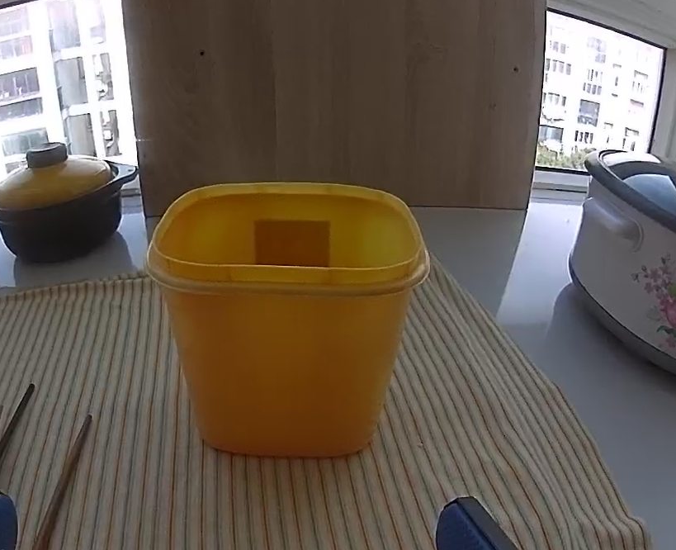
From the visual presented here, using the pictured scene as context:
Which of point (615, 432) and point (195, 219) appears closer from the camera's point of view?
point (195, 219)

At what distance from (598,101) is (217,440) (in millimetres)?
888

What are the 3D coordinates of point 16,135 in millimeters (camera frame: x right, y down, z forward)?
(-452, -224, 617)

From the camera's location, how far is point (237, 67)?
22.24 inches

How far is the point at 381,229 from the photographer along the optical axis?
321 mm

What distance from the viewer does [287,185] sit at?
0.33 meters

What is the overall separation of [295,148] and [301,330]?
42.7 cm

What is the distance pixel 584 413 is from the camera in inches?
14.62

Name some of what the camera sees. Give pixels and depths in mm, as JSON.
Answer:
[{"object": "chopsticks", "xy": [42, 544], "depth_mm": 222}, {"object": "yellow tub", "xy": [290, 321], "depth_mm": 240}]

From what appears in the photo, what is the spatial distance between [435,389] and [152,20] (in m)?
0.50

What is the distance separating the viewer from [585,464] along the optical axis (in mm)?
320

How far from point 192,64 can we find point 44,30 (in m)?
0.24

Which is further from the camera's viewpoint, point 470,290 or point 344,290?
point 470,290

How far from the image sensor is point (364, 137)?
2.100 feet

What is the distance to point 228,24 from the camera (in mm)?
538

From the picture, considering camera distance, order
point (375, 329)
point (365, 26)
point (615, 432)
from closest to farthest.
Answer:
point (375, 329)
point (615, 432)
point (365, 26)

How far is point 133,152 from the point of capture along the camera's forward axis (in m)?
0.68

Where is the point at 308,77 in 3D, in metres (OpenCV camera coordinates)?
(-0.027, -0.242, 0.590)
